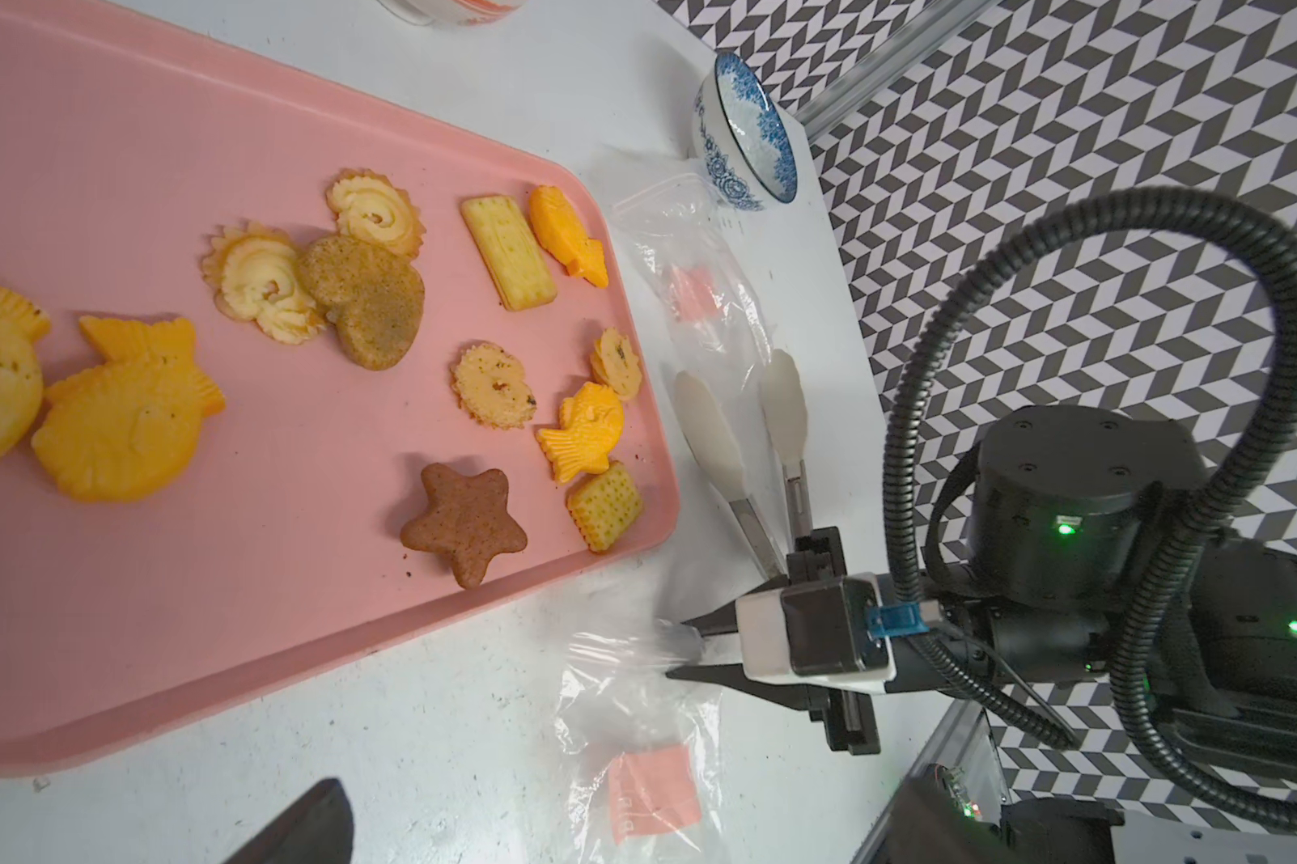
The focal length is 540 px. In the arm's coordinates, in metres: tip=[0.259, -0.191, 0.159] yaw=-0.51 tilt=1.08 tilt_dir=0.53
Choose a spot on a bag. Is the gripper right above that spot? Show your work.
Bag: pixel (651, 722)
Spot straight below the gripper: (319, 760)
Offset right in the picture ≈ 0.176 m
Offset up in the picture ≈ 0.013 m
Picture right, in the arm's axes = (cos(yaw), sin(yaw)) = (cos(-0.51), sin(-0.51)) = (0.873, -0.488)
Picture up, in the arm's axes = (-sin(yaw), cos(yaw)) = (0.488, 0.873)
Move = offset right × picture right + offset up × picture up = 0.176 × (0.873, -0.488) + 0.013 × (0.488, 0.873) = (0.160, -0.075) m
New position = tip + move = (0.259, -0.191) + (0.160, -0.075) = (0.419, -0.266) m
Length of the move = √(0.160² + (-0.075)²) = 0.177 m
Lined up (within 0.02 m)? 0.177 ≥ 0.02, so no
